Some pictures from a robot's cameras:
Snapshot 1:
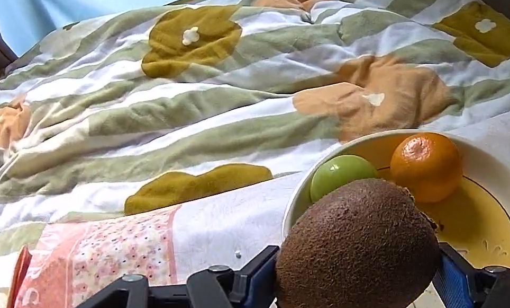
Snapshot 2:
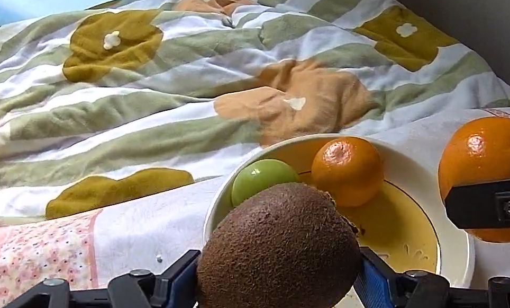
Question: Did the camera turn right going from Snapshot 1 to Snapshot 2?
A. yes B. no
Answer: A

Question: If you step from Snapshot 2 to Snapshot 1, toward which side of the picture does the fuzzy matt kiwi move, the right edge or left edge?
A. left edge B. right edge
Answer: B

